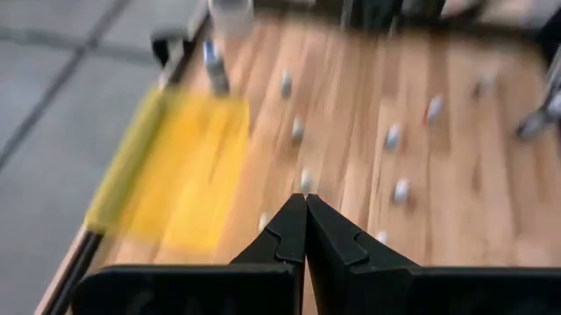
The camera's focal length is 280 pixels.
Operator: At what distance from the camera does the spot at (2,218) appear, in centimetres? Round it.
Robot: That's 131 centimetres.
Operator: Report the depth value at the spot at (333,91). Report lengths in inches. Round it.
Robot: Approximately 22 inches.
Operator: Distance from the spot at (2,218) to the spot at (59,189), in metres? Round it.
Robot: That's roughly 0.26 metres.
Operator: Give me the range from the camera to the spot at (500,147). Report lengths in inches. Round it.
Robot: It's 19 inches away.
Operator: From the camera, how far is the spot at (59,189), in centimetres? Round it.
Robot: Its depth is about 137 centimetres.
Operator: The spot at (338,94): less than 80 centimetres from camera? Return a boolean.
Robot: true
